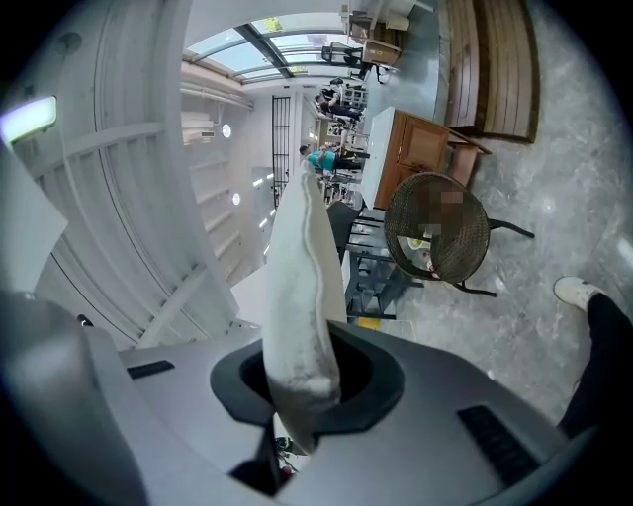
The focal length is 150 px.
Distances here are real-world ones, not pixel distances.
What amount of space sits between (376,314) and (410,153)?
1.750m

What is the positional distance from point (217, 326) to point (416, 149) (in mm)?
3950

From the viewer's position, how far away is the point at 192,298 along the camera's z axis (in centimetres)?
191.0

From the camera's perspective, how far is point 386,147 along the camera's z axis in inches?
26.77

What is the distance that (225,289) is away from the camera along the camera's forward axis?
2.533 meters

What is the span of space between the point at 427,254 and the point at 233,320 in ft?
13.158

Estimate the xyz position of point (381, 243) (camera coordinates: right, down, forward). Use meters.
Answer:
(0.931, -0.082, 1.991)

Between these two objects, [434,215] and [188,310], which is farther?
[188,310]

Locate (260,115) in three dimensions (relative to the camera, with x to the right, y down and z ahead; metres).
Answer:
(-2.214, -5.505, 4.681)

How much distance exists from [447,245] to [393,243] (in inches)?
12.50

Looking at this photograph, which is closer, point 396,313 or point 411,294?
point 411,294

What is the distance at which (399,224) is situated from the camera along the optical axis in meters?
0.848

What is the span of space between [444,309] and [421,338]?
15.51 inches

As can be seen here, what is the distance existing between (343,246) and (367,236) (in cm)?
57.9

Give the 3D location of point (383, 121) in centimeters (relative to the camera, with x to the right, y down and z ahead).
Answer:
(40.4, -76.0, 67.5)

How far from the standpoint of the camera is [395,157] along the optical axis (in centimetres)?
69.9

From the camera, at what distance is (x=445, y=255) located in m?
0.623

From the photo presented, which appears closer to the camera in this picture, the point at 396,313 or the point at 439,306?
the point at 439,306

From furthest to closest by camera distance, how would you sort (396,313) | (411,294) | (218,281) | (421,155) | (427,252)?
(218,281) > (396,313) > (411,294) > (427,252) > (421,155)

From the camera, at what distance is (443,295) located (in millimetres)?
972

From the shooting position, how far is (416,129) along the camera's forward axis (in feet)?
1.907

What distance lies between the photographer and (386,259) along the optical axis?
1.501 m

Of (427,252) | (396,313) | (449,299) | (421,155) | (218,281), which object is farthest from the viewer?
(218,281)
